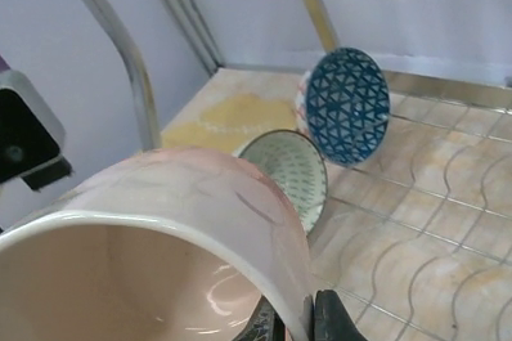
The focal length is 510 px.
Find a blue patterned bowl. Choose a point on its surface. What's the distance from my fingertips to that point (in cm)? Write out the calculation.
Where the fingertips would meet: at (306, 303), depth ≈ 14.9 cm
Blue patterned bowl: at (346, 98), depth ≈ 52.0 cm
Forward = object depth − fingertip depth = 52.0 − 14.9 = 37.1 cm
Right of the fingertips ≈ 3.3 cm
Down from the fingertips ≈ -16.0 cm
Total distance = √(forward² + right² + down²) = √(37.1² + 3.3² + (-16.0)²) = 40.5 cm
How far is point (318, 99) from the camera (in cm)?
49.2
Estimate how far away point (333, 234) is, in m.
0.538
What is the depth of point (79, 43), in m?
0.732
